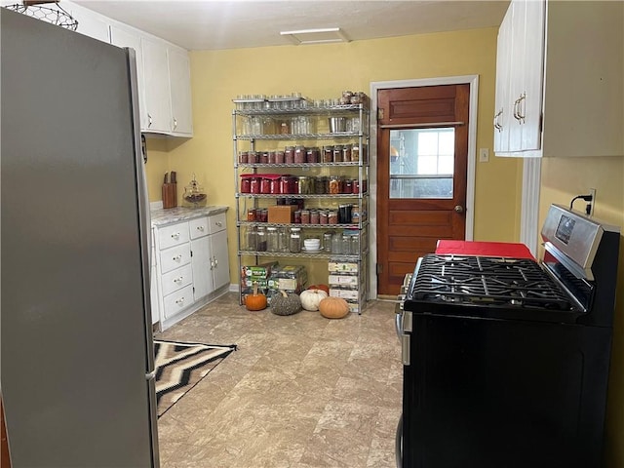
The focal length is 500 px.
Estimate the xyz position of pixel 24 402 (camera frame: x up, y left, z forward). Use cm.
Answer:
(-40, 69, 120)

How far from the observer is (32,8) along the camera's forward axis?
8.96ft

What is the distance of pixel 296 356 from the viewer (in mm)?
3354

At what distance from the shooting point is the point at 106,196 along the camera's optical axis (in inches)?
56.2

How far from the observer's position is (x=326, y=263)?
4719 millimetres

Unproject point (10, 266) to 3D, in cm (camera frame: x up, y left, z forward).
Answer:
(-7, 69, 113)

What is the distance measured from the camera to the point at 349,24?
152 inches

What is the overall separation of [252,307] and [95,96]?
10.4 ft

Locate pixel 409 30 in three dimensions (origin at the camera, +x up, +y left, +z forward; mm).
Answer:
(1668, -796, 4078)

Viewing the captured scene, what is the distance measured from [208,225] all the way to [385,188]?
1640mm

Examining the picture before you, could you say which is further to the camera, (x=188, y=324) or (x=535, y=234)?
(x=188, y=324)

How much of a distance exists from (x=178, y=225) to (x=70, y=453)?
2.76 m

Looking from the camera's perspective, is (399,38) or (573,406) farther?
(399,38)

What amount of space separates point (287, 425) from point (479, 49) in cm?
330

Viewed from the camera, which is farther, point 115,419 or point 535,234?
point 535,234

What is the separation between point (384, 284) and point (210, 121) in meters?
2.29

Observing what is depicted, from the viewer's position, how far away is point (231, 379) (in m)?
3.03

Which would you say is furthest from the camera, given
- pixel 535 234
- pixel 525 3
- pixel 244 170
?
pixel 244 170

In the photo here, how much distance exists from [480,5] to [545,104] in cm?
247

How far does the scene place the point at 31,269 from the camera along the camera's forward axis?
3.90 feet

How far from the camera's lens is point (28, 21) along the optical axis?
3.75ft

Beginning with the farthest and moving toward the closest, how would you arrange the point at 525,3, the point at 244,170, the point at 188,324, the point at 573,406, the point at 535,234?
the point at 244,170, the point at 188,324, the point at 535,234, the point at 525,3, the point at 573,406

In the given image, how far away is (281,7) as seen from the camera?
3.42m
